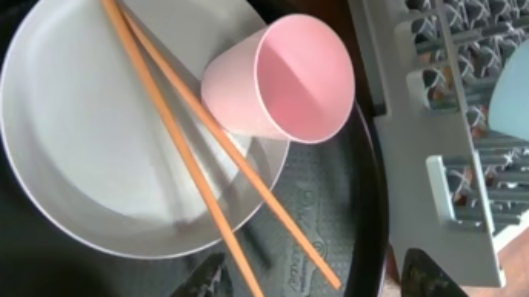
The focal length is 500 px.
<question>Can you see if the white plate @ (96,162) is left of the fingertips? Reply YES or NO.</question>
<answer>YES.</answer>
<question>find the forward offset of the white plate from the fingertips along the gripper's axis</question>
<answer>Roughly 7.1 inches.</answer>
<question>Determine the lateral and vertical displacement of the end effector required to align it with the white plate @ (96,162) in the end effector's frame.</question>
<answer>5.3 inches to the left; 3.7 inches down.</answer>
